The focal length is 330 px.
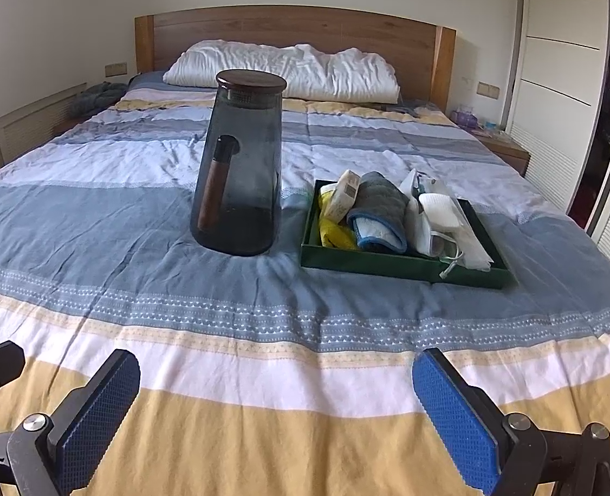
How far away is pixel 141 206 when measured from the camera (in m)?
0.546

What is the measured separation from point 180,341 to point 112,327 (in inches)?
3.30

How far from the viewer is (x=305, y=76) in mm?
1282

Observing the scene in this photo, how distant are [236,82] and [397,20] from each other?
157.3cm

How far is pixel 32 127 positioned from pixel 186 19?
1.012 meters

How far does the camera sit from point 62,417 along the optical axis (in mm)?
64

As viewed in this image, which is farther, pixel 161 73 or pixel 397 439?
pixel 161 73

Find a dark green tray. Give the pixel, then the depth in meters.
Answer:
[401, 264], 0.429 meters

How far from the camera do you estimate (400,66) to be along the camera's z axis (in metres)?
1.583

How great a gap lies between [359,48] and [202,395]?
5.794 feet

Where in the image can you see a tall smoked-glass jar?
(241,167)

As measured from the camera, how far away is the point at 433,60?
155.0 cm

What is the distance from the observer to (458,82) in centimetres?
165.6

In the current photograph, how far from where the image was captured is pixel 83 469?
6.0cm

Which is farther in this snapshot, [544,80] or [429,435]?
[544,80]

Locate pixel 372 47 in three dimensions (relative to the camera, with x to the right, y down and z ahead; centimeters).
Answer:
(37.1, -103.7, 153.9)

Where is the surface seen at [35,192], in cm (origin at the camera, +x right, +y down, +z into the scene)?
(-59.2, -13.1, 58.0)

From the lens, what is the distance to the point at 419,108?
1.406 meters
